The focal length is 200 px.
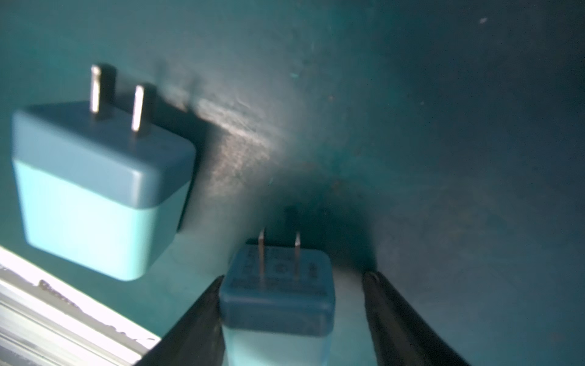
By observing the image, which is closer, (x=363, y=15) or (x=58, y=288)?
(x=363, y=15)

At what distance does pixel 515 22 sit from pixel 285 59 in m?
0.07

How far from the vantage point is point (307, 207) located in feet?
0.28

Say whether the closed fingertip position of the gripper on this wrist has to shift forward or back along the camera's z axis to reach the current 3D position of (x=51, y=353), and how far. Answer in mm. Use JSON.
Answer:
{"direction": "forward", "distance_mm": 29}

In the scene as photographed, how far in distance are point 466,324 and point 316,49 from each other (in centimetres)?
13.7

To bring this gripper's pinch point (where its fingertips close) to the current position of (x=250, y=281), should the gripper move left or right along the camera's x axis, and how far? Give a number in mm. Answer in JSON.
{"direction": "left", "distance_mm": 19}

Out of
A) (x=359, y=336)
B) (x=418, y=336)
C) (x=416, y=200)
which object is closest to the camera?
(x=418, y=336)

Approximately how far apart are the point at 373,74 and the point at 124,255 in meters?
0.10

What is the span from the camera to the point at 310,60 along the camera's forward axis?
0.07 metres

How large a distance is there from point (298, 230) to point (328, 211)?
0.60 inches

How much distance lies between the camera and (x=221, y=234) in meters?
0.09

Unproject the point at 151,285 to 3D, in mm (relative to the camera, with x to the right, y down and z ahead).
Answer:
(-72, 52, 106)

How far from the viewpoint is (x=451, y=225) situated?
0.09m

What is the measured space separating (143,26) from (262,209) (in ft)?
0.24

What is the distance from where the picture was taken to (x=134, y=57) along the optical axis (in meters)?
0.07

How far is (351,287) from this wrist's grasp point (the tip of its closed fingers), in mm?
25

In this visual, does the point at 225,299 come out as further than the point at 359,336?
No

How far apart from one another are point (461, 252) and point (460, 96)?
62 millimetres

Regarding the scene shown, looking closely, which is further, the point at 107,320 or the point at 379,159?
the point at 107,320

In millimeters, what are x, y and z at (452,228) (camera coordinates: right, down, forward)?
(67, 19, 86)

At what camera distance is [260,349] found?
0.07m

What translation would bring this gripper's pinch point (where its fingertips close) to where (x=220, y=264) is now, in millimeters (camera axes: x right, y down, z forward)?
(-39, -12, 4)

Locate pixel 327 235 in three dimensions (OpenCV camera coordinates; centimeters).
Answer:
(1.6, 2.4, 9.0)

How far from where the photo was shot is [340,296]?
10.1 cm

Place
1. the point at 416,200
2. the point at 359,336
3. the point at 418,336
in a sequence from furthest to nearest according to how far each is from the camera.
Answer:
the point at 359,336 > the point at 416,200 > the point at 418,336

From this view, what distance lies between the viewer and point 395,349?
0.237 feet

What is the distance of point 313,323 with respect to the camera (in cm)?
6.8
